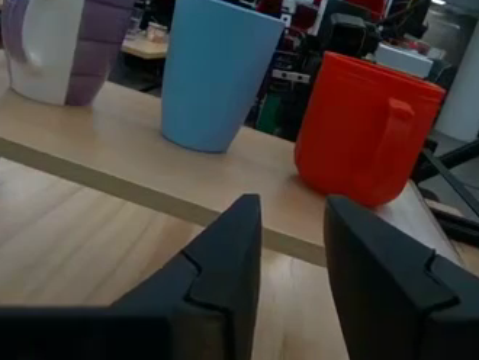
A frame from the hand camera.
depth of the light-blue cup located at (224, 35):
30 cm
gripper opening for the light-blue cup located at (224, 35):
7 cm
